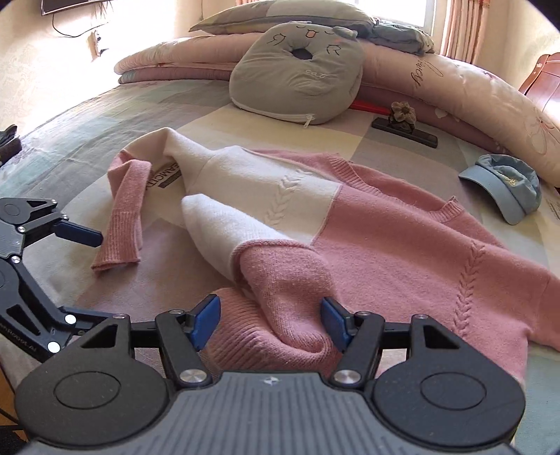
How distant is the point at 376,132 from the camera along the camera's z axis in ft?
1.64

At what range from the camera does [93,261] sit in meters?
0.23

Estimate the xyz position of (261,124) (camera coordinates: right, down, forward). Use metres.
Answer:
(-0.019, -0.240, 0.500)

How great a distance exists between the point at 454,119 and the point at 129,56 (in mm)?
1371

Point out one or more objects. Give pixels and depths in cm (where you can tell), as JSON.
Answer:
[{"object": "flower clip", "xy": [402, 131], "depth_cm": 50.5}, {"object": "pink ribbed cuff", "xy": [120, 230], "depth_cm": 23.5}, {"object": "grey cat cushion", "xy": [298, 81], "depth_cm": 48.4}, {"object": "blue cap", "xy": [504, 185]}, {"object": "rolled quilt", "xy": [455, 87], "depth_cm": 46.3}]

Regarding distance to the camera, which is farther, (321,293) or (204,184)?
(204,184)

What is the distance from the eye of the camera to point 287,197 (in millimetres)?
295

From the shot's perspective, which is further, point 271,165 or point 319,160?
point 319,160

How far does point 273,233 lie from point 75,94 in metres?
1.92

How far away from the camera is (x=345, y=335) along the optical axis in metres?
0.09

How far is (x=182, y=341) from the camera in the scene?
73mm

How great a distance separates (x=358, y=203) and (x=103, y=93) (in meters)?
1.29

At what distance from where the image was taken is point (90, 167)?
393mm

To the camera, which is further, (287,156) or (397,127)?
(397,127)

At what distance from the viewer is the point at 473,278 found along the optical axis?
0.729ft

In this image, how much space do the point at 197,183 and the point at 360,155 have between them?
10.94 inches

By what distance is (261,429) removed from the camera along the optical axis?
0.135 feet

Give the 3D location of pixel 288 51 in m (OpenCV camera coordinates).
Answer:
(0.046, -0.481, 0.537)
